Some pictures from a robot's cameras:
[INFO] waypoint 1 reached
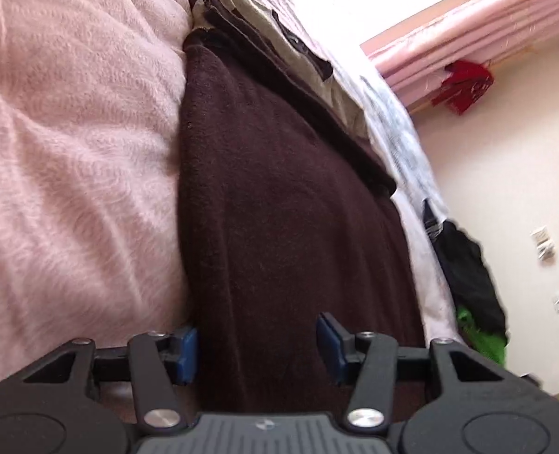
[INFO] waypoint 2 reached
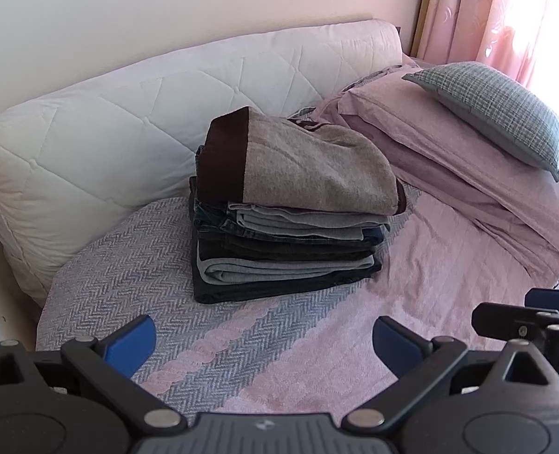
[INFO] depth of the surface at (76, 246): 55.9 centimetres.
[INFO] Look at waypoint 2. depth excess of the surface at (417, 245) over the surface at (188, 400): 25.1 centimetres.
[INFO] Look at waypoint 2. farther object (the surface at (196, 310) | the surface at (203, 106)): The surface at (203, 106).
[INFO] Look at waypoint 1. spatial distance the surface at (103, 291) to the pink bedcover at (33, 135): 6.5 centimetres.
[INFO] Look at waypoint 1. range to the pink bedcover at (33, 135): 10.2 centimetres.
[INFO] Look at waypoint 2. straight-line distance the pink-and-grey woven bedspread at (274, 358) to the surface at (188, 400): 13.4 centimetres.
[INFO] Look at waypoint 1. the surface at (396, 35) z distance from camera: 179.8 centimetres.
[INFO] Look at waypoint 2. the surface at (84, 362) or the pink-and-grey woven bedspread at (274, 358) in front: The surface at (84, 362).
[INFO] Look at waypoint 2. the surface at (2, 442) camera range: 3.9 centimetres.
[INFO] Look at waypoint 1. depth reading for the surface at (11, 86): 10.1 centimetres.
